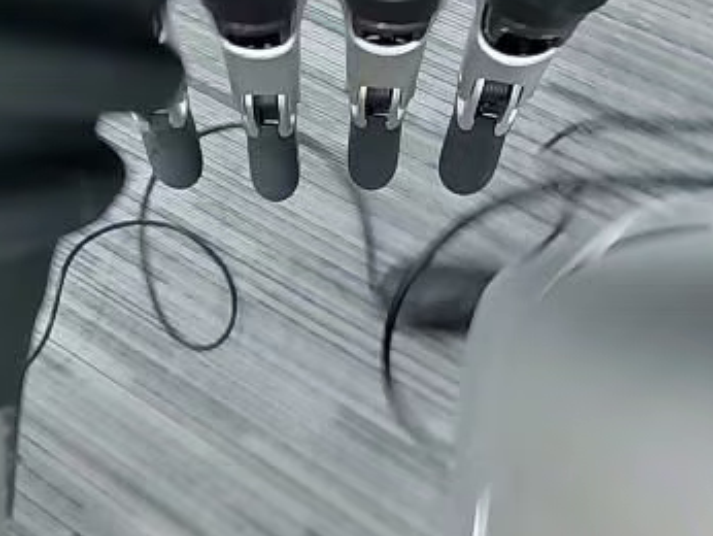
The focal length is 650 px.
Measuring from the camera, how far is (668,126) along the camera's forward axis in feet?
2.075

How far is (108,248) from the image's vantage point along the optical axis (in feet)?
2.392

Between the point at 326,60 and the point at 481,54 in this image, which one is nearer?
the point at 481,54

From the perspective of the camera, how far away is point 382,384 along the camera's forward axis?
2.157ft

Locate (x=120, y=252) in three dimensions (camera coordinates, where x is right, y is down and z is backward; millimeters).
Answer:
(-271, -19, -726)

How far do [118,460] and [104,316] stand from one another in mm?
169

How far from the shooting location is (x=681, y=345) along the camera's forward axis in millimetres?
239

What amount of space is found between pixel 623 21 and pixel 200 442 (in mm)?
568

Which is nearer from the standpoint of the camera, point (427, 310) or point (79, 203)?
point (79, 203)

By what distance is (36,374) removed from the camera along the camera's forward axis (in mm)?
733

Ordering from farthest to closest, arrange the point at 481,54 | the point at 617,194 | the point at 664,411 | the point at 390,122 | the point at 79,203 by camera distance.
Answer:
the point at 617,194 > the point at 664,411 > the point at 390,122 > the point at 481,54 > the point at 79,203

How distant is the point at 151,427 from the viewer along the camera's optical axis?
27.52 inches

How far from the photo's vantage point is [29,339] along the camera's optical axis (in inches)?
2.67

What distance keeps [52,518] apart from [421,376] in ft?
1.542

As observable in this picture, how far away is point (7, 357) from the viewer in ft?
0.209

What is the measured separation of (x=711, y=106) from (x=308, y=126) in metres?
0.353

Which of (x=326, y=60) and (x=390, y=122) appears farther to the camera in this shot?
(x=326, y=60)

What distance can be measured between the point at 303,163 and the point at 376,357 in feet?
0.701

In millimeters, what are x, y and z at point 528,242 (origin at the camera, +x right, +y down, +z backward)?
(155, -21, -645)

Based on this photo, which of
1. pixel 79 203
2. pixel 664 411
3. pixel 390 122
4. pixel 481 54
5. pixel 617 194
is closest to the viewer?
pixel 79 203

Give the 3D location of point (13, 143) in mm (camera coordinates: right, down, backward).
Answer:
(-29, -11, -54)

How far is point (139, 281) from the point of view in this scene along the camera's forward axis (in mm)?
717

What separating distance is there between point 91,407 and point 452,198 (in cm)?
46.0
